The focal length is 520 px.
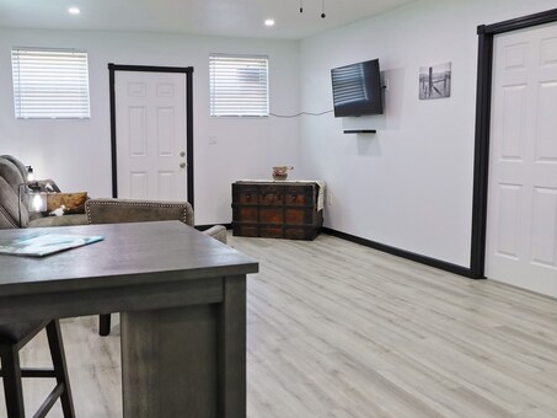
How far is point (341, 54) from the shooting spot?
622 cm

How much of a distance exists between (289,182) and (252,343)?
3550 millimetres

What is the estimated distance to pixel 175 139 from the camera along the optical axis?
6.63m

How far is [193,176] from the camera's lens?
6751 millimetres

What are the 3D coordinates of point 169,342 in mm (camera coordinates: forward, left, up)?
(1335, 285, -347)

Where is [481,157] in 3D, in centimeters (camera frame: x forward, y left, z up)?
(452, -170, 43)

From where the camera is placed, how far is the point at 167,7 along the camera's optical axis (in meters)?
5.10

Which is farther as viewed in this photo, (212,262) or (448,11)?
(448,11)

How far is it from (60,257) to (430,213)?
429 cm

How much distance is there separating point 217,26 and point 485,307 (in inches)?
166

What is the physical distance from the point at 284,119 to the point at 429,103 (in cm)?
255

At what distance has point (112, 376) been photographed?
8.54 ft

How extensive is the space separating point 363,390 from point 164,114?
4893 mm

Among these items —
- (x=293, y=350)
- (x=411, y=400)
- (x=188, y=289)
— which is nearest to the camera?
(x=188, y=289)

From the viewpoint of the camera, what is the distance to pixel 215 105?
6.80 metres

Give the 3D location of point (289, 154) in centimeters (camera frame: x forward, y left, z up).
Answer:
(727, -15, 77)

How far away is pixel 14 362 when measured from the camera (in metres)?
1.60

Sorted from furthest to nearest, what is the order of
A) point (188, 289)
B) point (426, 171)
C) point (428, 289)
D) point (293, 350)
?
point (426, 171) > point (428, 289) > point (293, 350) > point (188, 289)

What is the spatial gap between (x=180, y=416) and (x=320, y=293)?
9.41ft

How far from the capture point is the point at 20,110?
5.86 m

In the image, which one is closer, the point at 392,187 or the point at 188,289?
the point at 188,289

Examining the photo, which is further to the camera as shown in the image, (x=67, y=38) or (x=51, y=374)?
(x=67, y=38)

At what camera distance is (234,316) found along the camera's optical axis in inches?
52.3
